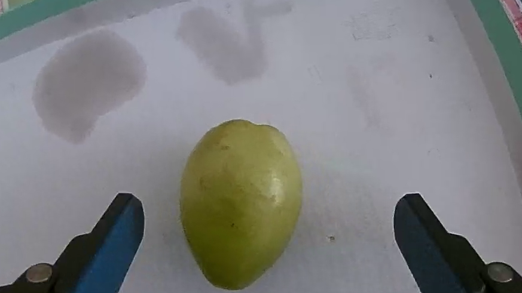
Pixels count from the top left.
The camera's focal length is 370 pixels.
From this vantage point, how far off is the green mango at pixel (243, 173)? I'd say 4.0 in.
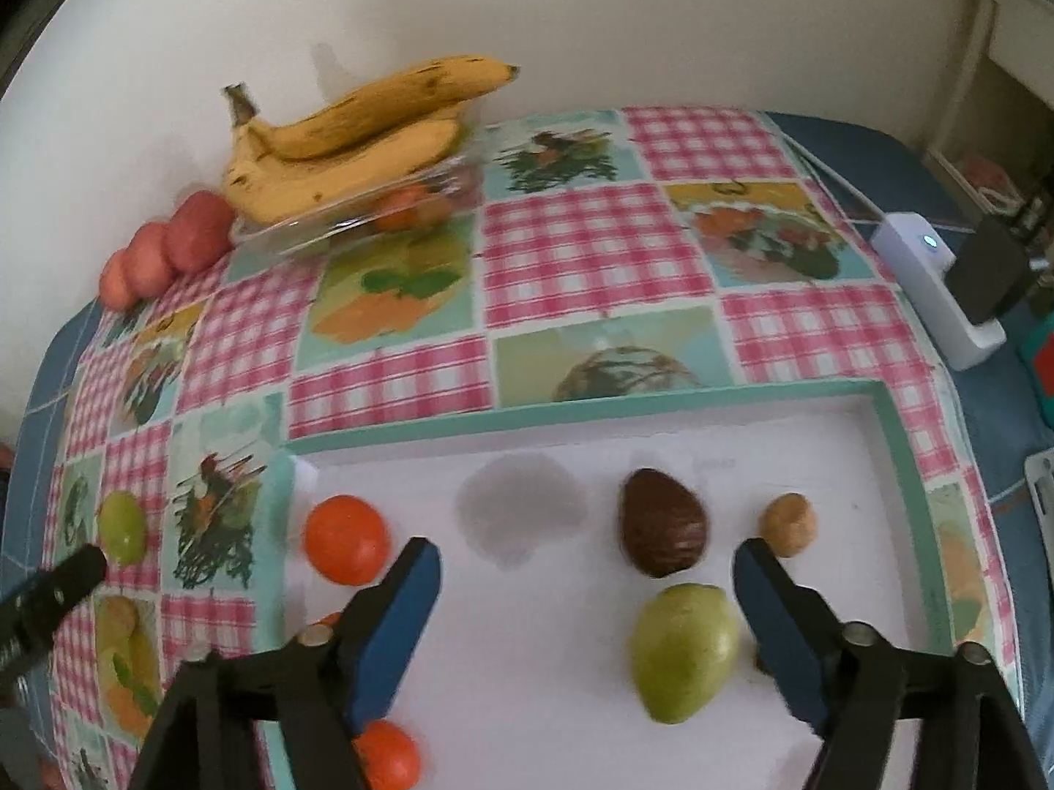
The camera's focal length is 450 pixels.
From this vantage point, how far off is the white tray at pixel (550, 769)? I'd say 5.6 in.
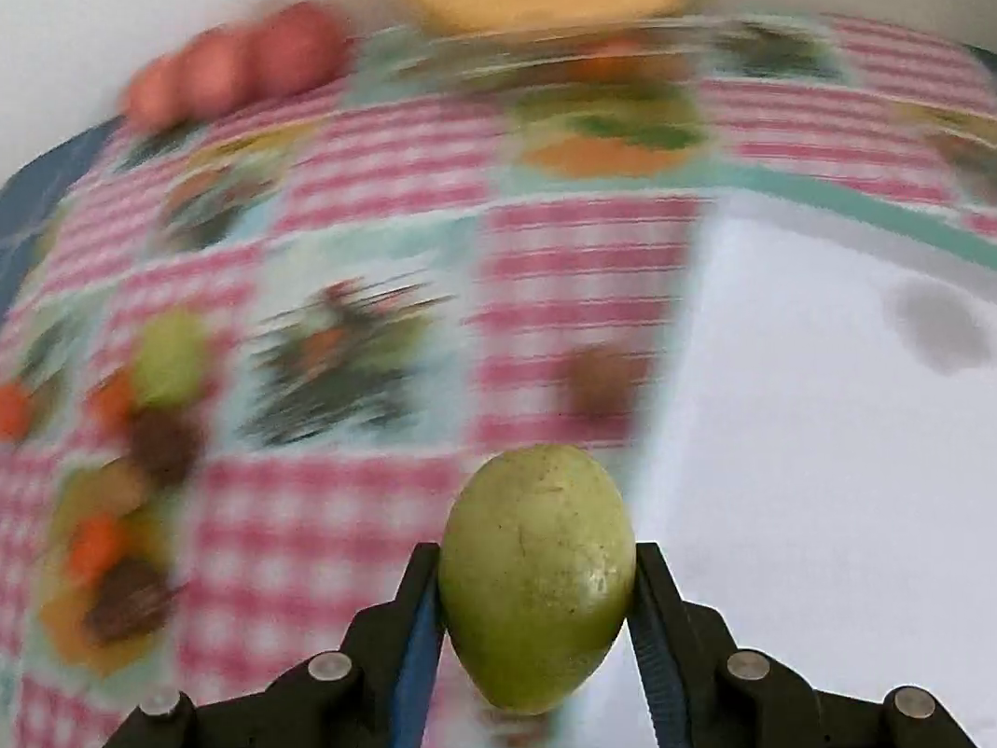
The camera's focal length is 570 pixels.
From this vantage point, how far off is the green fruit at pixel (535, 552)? I'd say 3.7 in.
